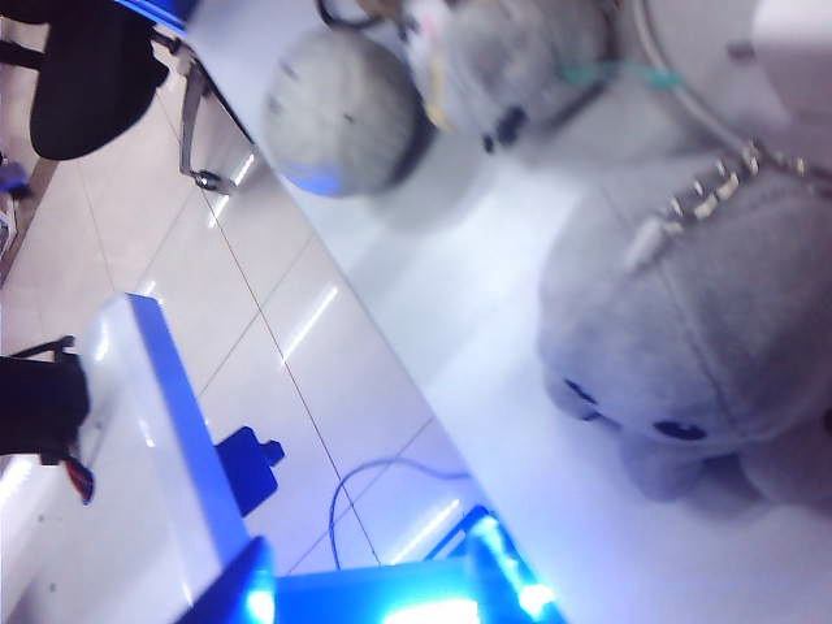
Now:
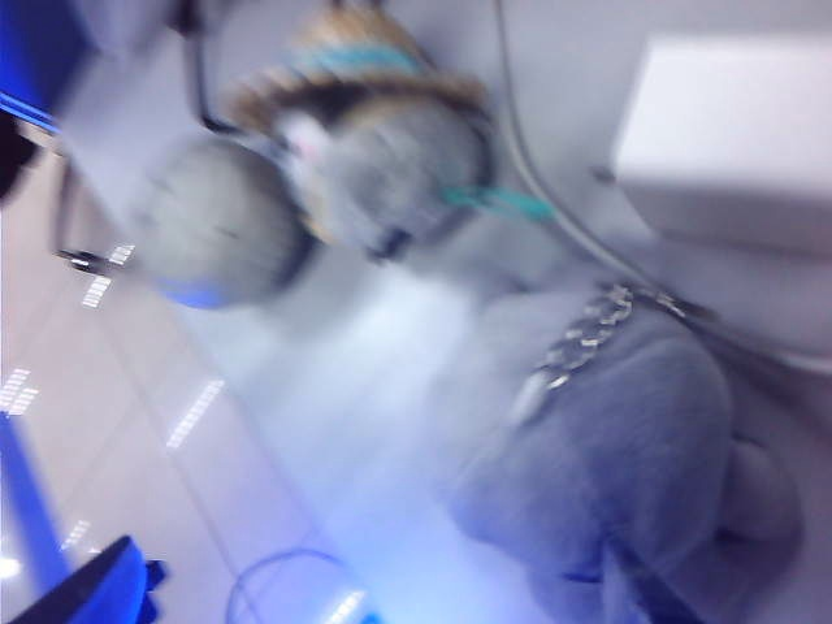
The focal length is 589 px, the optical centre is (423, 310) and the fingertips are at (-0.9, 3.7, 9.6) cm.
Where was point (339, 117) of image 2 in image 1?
out of view
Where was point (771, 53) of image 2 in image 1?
out of view
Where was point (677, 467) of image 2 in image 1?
[793, 317]
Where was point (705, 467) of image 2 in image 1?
[821, 325]
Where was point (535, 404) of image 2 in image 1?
[652, 246]
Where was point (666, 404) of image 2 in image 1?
[788, 256]
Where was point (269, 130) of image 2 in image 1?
[391, 9]
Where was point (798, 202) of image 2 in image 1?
out of view
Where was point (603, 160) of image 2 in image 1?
[743, 32]
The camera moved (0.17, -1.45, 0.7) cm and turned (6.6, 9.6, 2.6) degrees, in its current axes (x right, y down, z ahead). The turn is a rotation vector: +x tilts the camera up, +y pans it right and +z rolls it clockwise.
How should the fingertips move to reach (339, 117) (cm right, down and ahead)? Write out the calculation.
Same point in image 1: out of view, so can't triangulate
Estimated depth ≈ 15.2 cm
Right of the camera = (x − centre x) × depth ÷ focal length = (339 − 423) × 15.2 ÷ 589 = -2.2 cm
Down from the camera = (y − centre y) × depth ÷ focal length = (117 − 310) × 15.2 ÷ 589 = -5.0 cm
From the fingertips = (right, down, depth) − fingertips = (-2.2, -5.0, 15.2) − (-0.9, 3.7, 9.6) = (-1.3, -8.7, 5.6) cm
Is that point where the fingertips would close? no
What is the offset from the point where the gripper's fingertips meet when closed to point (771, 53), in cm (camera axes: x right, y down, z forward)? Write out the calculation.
Same point in image 1: out of view, so can't triangulate
Estimated depth ≈ 11.2 cm
Right of the camera = (x − centre x) × depth ÷ focal length = (771 − 423) × 11.2 ÷ 589 = 6.6 cm
Down from the camera = (y − centre y) × depth ÷ focal length = (53 − 310) × 11.2 ÷ 589 = -4.9 cm
From the fingertips = (right, down, depth) − fingertips = (6.6, -4.9, 11.2) − (-0.9, 3.7, 9.6) = (7.5, -8.6, 1.6) cm
Is that point where the fingertips would close? no
